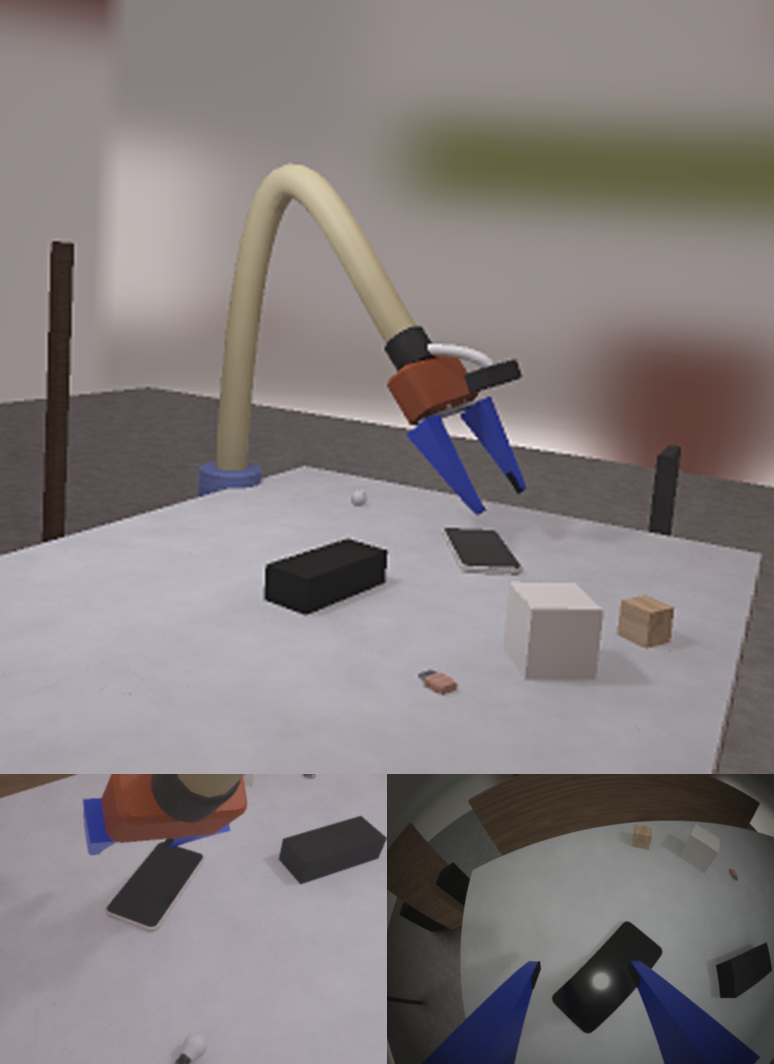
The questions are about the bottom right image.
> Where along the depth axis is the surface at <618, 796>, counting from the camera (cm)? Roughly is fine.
40 cm.
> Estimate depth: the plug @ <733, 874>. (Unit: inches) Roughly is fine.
8 in.
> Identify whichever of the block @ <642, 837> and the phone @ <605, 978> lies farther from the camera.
The block.
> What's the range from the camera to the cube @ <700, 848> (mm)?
189 mm.
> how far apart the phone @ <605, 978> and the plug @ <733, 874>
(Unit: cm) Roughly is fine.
35 cm.
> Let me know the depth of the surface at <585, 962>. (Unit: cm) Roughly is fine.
18 cm.
